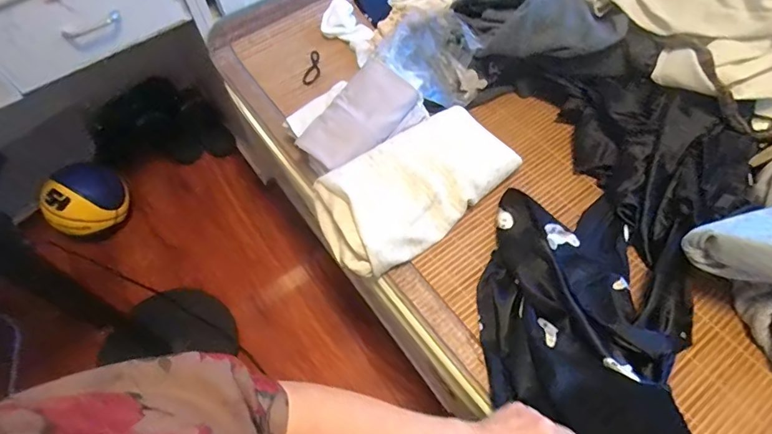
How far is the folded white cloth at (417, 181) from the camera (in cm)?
78.2
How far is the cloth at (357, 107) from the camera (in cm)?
81.8
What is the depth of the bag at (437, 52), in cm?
88.8
